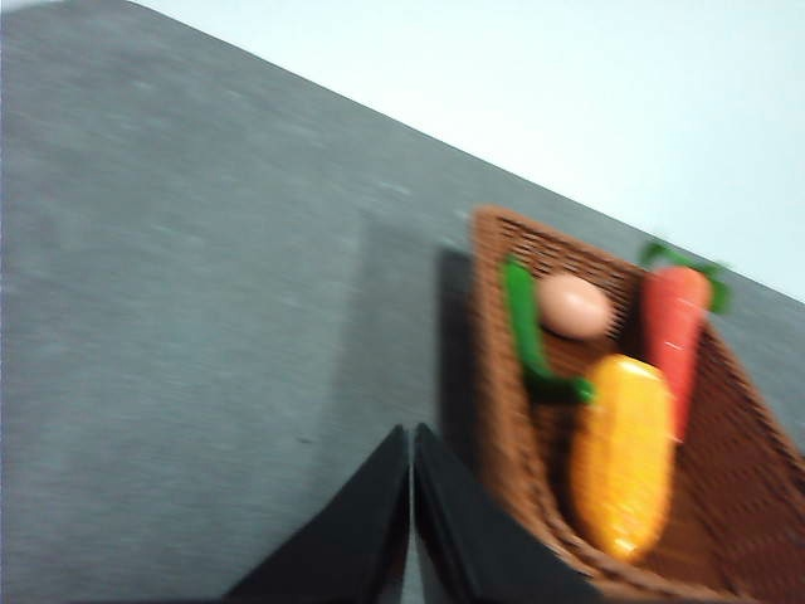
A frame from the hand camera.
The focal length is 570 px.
(1) By the rule that equal-sized things look smaller with distance, which of two equal-sized objects at these positions would seem smallest, the egg at (575, 306) or the corn?
A. the egg
B. the corn
Solution: A. the egg
(2) Relative to the corn, is steering to the left a move toward or away from it?
A. away from
B. toward
Solution: A. away from
(3) If the carrot gets towed away from the middle of the image, which side goes first, left or right?
A. right
B. left
Solution: A. right
(4) Rotating the picture 90 degrees counterclockwise, which would sit farther right, the egg at (575, 306) or the corn?
A. the corn
B. the egg
Solution: A. the corn
(5) If this were one lens of a stereo pair, which would show the smaller disparity between left and right images: the corn or the carrot?
A. the carrot
B. the corn
Solution: A. the carrot
